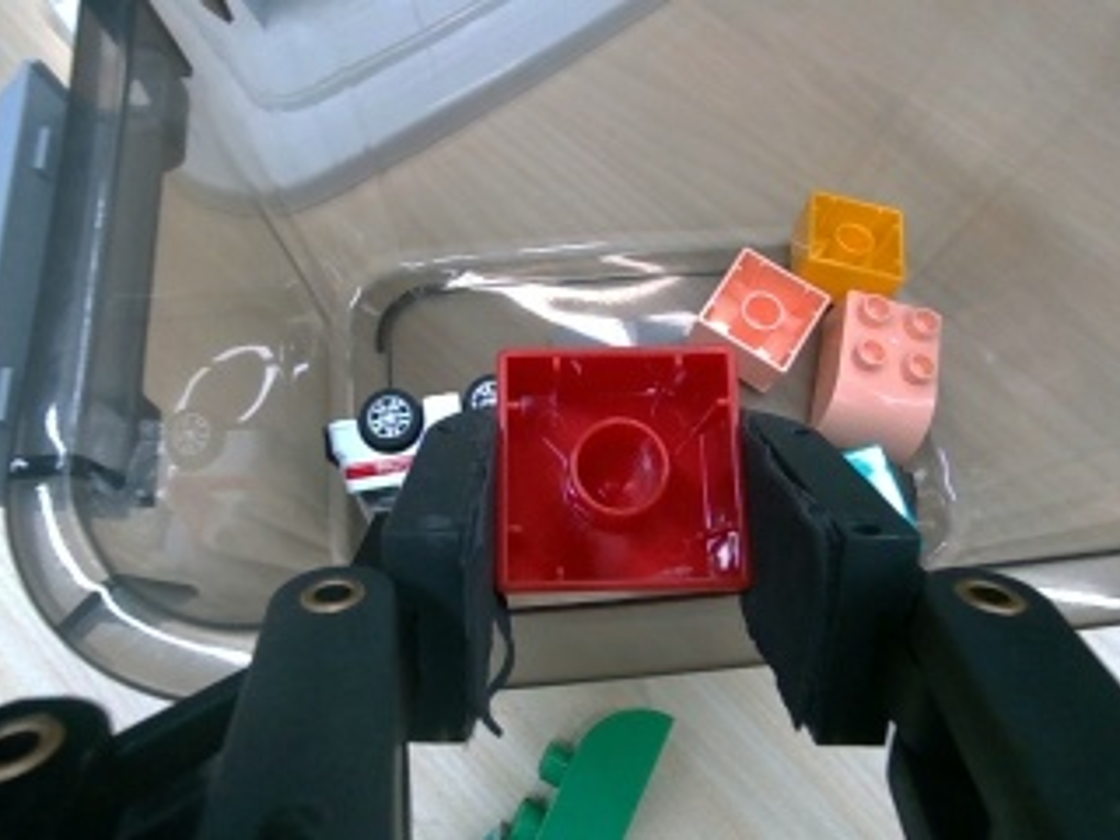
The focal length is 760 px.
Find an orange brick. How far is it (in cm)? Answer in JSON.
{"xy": [855, 243], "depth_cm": 25.6}
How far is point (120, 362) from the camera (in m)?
0.13
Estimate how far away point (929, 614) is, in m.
0.07
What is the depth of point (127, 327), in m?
0.13
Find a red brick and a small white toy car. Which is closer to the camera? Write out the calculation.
Red brick: pixel (582, 526), depth ~ 9.6 cm
Small white toy car: pixel (383, 435), depth ~ 20.1 cm
Compare the depths: 9.6 < 20.1
Closer to the camera: red brick
